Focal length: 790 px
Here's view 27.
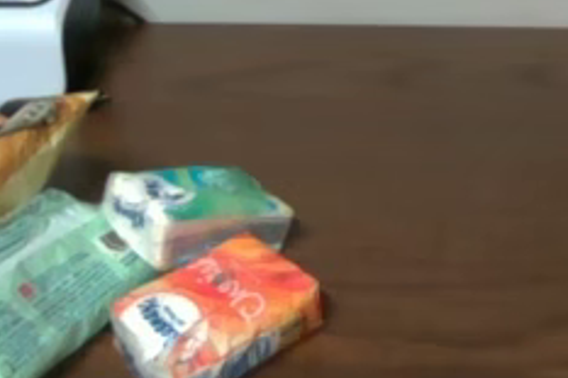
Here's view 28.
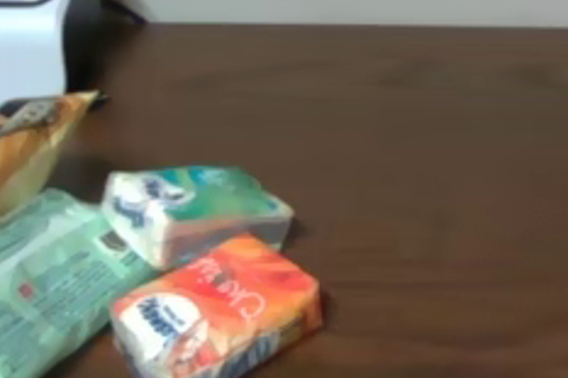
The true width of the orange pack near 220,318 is 5.0 cm.
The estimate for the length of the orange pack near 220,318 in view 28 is 7.7 cm.
